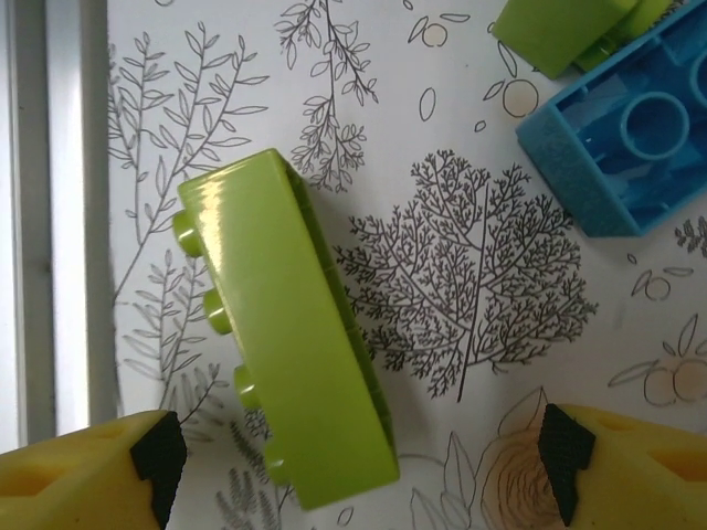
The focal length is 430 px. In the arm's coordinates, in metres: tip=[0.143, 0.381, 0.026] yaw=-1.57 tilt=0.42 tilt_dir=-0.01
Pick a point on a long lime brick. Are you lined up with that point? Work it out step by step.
Long lime brick: pixel (288, 377)
Going straight down, the gripper lands at: (362, 428)
Error right in the picture ≈ -0.013 m
Error up in the picture ≈ 0.017 m
Picture right, in the arm's axes = (cos(yaw), sin(yaw)) = (cos(-1.57), sin(-1.57)) = (0.001, -1.000)
Picture up, in the arm's axes = (-sin(yaw), cos(yaw)) = (1.000, 0.001)
Move = error right × picture right + error up × picture up = -0.013 × (0.001, -1.000) + 0.017 × (1.000, 0.001) = (0.017, 0.013) m
New position = tip + move = (0.143, 0.381) + (0.017, 0.013) = (0.160, 0.394) m
Distance to move = √(0.017² + 0.013²) = 0.021 m
Lined up (within 0.02 m)? 0.021 ≥ 0.02, so no
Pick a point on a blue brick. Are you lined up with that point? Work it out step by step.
Blue brick: pixel (619, 145)
Going straight down, the gripper lands at: (362, 428)
Error right in the picture ≈ 0.051 m
Error up in the picture ≈ 0.059 m
Picture right, in the arm's axes = (cos(yaw), sin(yaw)) = (cos(-1.57), sin(-1.57)) = (0.001, -1.000)
Picture up, in the arm's axes = (-sin(yaw), cos(yaw)) = (1.000, 0.001)
Move = error right × picture right + error up × picture up = 0.051 × (0.001, -1.000) + 0.059 × (1.000, 0.001) = (0.059, -0.051) m
New position = tip + move = (0.143, 0.381) + (0.059, -0.051) = (0.202, 0.330) m
Distance to move = √(0.059² + (-0.051)²) = 0.078 m
Lined up (within 0.02 m)? 0.078 ≥ 0.02, so no
